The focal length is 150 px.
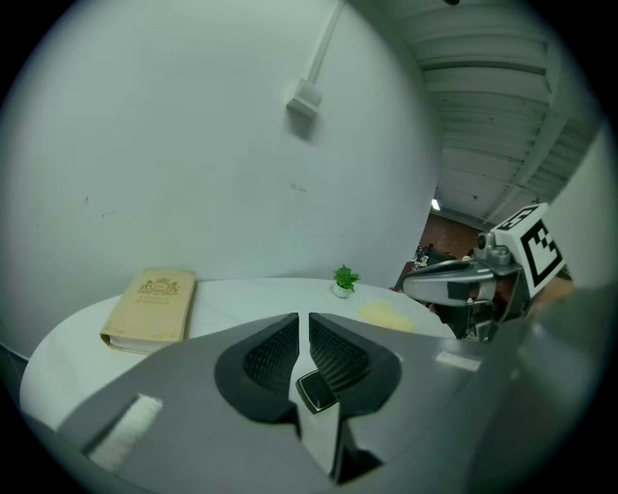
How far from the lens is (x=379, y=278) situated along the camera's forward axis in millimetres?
1139

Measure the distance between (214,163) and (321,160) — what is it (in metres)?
0.325

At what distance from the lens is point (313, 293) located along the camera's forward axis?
0.481 meters

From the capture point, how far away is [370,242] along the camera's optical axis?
826 mm

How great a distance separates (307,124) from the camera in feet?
1.224

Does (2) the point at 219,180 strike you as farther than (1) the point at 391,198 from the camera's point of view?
No

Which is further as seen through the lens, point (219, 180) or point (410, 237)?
point (410, 237)

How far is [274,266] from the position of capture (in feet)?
1.645

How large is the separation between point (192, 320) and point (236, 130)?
1.491 feet

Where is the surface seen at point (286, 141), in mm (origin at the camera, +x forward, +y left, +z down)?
(364, 54, -295)

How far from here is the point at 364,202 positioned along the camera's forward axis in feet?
2.158

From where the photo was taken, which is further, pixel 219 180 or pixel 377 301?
pixel 377 301

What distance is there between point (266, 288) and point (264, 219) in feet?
0.706

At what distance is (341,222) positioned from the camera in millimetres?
614

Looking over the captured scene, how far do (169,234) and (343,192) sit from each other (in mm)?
593

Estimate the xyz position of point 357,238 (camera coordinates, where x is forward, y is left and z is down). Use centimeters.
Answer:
(73.0, -27.2, -2.9)

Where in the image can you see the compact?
[316,391]

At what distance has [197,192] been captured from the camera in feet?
0.970
